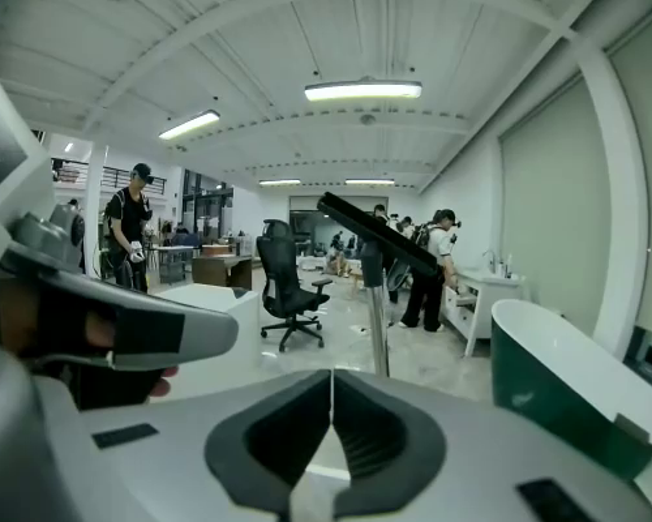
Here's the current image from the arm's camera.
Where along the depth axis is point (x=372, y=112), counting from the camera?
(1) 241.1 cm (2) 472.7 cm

1

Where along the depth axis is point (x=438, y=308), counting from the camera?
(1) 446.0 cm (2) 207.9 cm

2

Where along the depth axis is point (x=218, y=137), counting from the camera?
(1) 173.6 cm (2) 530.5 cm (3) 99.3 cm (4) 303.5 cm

4

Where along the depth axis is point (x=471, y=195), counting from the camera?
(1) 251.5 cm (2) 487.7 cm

1

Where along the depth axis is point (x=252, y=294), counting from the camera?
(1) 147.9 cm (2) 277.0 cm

1

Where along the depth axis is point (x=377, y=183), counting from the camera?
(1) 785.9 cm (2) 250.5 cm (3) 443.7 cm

3

